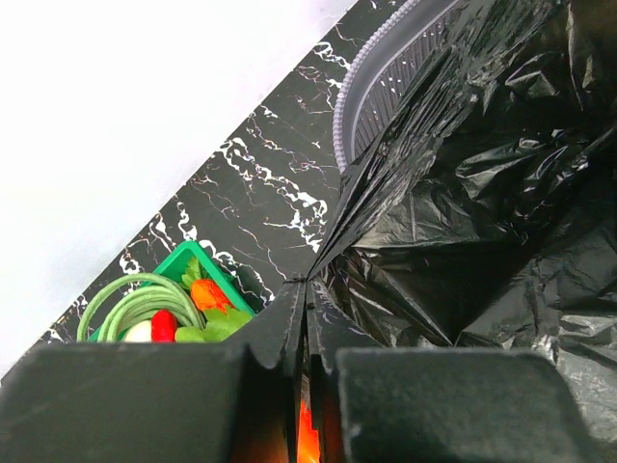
[request] Based on this photo, what's the distance between the point at (35,96) and the point at (323,64) (centimetres)?
[reply] About 38.3 cm.
[request] How much more distant from the viewpoint is the point at (260,20) than the point at (78,32) (centimetres)?
[reply] About 13.2 cm.
[request] From the viewpoint of this shot, is the point at (262,161) under 30 cm away? True or false?
[reply] False.
[request] Any idea how far the point at (219,330) is from the point at (341,26) (centimetres)?
[reply] About 49.5 cm.
[request] Can you tell how far the point at (323,64) is from the camera (centimetres)?
[reply] About 58.1 cm.
